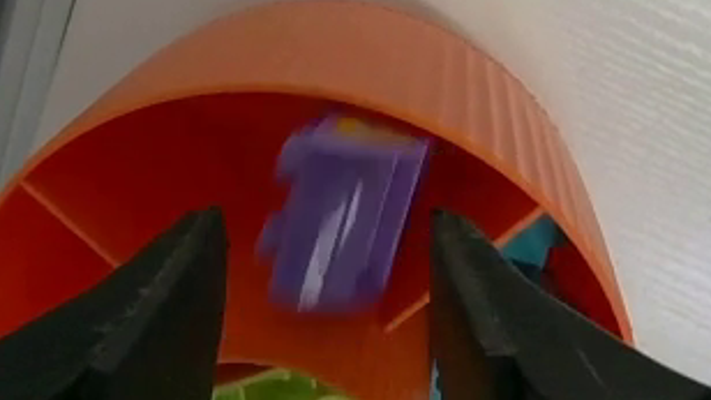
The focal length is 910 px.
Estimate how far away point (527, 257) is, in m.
0.217
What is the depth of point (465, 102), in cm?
18.0
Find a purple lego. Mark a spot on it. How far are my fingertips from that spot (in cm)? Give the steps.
Where the fingertips would meet: at (323, 232), depth ≈ 14.9 cm
Purple lego: at (352, 174), depth ≈ 16.6 cm
Forward = object depth − fingertip depth = 16.6 − 14.9 = 1.7 cm
Right of the fingertips ≈ 0.5 cm
Down from the fingertips ≈ -0.8 cm
Total distance = √(forward² + right² + down²) = √(1.7² + 0.5² + (-0.8)²) = 1.9 cm
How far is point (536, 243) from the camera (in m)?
0.215
